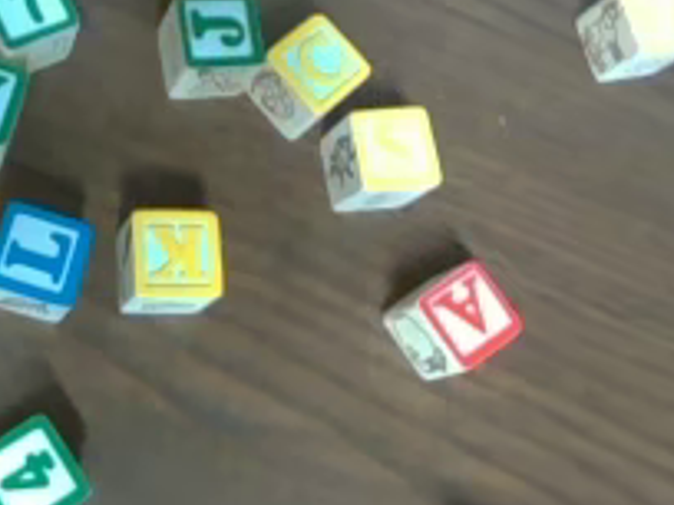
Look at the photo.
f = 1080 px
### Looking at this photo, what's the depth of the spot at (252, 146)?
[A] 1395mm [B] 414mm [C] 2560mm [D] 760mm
B

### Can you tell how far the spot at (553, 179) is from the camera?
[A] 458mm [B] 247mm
A

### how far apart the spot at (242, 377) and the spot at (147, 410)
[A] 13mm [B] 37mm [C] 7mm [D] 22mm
B

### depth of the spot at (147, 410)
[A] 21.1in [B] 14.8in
B

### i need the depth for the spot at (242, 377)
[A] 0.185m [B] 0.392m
B

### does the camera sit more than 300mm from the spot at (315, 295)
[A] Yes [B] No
A

